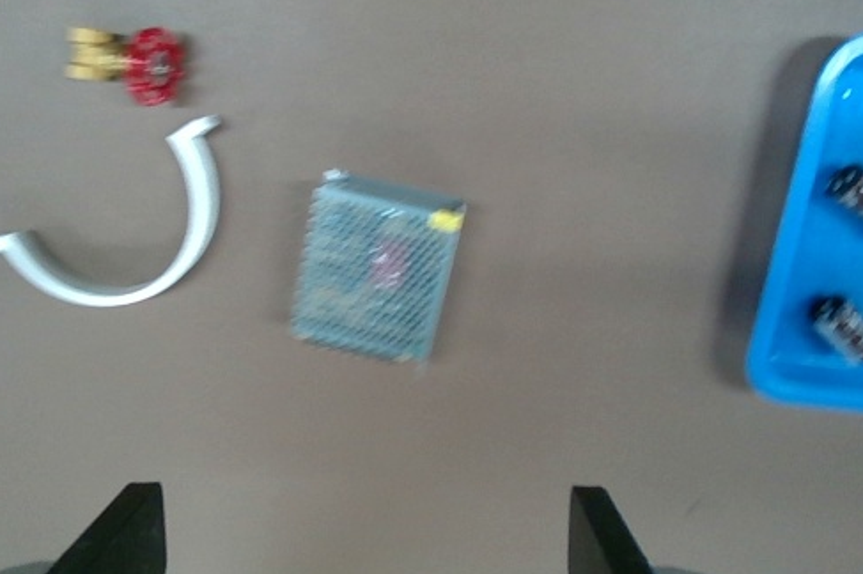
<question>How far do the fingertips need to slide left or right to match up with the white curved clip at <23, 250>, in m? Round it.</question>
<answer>0.27 meters left or so.</answer>
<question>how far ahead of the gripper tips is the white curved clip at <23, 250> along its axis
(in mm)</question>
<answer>Roughly 342 millimeters.</answer>
